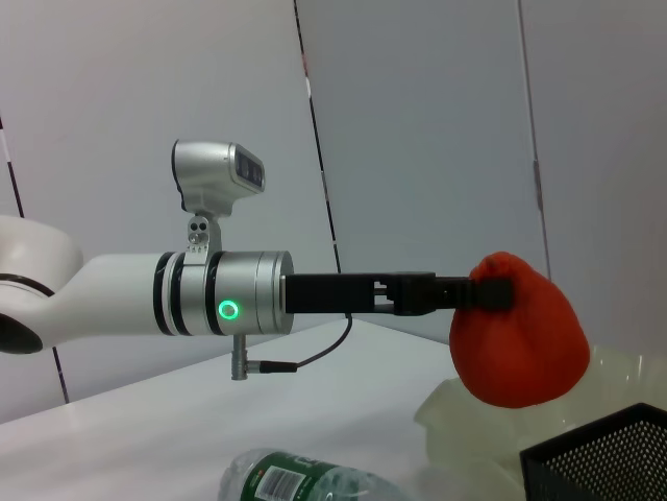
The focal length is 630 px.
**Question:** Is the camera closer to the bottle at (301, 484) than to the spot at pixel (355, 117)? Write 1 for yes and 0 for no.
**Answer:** 1

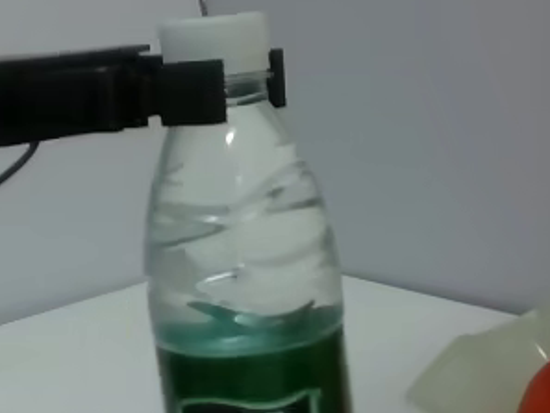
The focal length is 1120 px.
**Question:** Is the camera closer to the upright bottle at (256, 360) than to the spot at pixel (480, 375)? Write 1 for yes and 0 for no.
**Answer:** 1

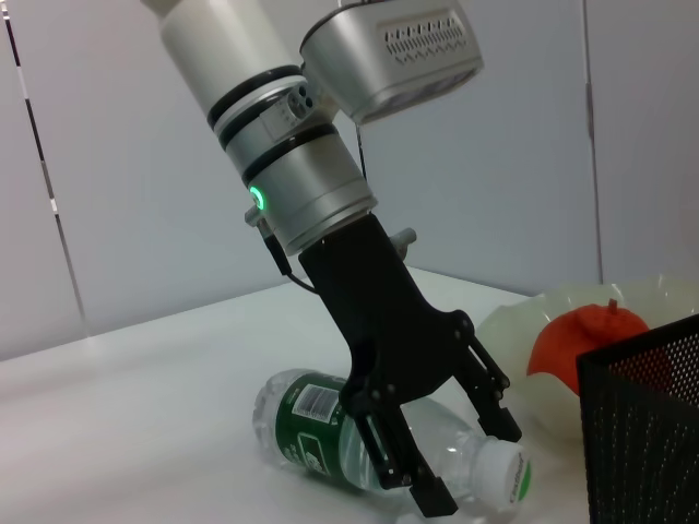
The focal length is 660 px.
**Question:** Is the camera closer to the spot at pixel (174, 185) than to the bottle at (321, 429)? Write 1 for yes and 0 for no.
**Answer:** 0

